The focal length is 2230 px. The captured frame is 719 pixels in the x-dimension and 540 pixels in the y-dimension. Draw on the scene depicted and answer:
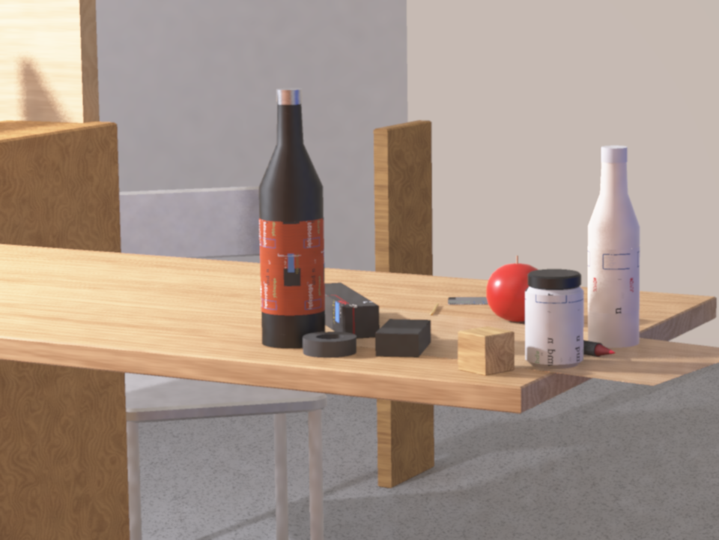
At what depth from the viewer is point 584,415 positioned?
21.081 feet

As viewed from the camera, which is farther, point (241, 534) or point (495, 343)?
point (241, 534)

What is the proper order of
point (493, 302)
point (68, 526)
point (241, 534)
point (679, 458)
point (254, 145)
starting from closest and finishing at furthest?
point (493, 302) → point (68, 526) → point (241, 534) → point (679, 458) → point (254, 145)

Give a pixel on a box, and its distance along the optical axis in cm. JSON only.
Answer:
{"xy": [350, 311], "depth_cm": 265.8}

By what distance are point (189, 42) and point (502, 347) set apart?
4452mm

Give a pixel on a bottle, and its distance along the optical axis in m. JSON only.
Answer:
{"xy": [613, 258], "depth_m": 2.575}

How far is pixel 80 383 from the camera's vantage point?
3961mm

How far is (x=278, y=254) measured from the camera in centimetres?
259.6

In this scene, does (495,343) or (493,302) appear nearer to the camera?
(495,343)

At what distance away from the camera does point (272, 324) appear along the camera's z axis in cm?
261.5

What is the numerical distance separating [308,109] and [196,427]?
57.09 inches

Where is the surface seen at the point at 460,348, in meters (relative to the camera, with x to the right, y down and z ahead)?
(0.113, 0.087, 2.471)

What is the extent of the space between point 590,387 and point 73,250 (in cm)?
361.6

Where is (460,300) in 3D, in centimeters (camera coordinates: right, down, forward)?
(13.2, 4.0, 291.7)

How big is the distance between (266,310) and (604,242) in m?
0.403

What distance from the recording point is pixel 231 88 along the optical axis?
699.0cm

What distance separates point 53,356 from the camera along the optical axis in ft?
8.790

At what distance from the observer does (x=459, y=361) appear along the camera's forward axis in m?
2.475

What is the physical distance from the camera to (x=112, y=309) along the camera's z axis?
2890 millimetres
